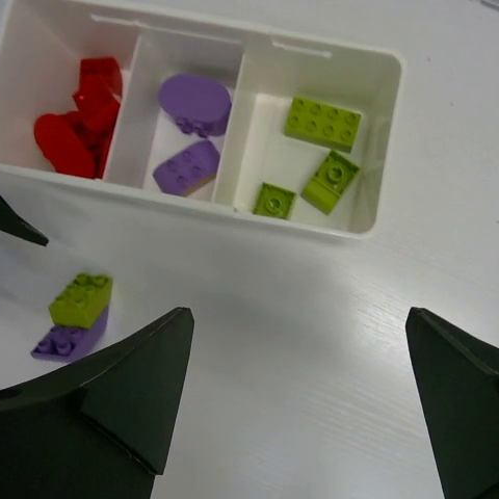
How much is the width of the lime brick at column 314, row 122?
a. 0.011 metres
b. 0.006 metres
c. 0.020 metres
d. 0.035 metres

d

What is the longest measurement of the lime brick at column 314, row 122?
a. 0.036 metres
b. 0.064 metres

b

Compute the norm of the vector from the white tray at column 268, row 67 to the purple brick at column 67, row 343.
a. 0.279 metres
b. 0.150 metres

a

